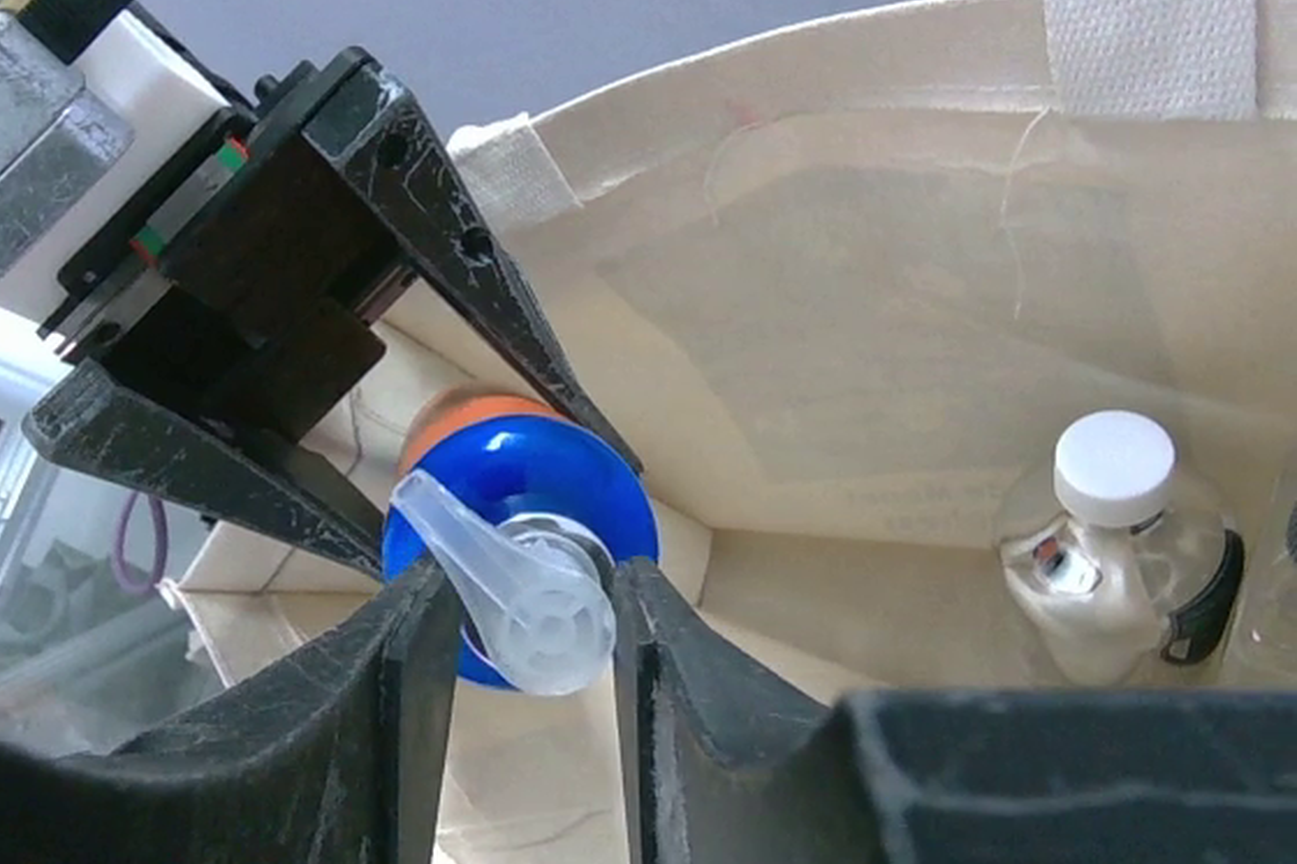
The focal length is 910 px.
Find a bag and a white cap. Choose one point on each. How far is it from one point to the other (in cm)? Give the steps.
Bag: pixel (846, 255), depth ≈ 29.8 cm
White cap: pixel (1115, 457), depth ≈ 26.2 cm
Difference in the image plane ≈ 9.5 cm
Depth difference = 29.8 - 26.2 = 3.6 cm
Total distance = sqrt(difference in the image plane^2 + depth difference^2) = sqrt(9.5^2 + 3.6^2) = 10.2 cm
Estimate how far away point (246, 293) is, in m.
0.20
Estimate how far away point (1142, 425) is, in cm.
26.3
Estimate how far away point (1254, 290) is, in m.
0.23
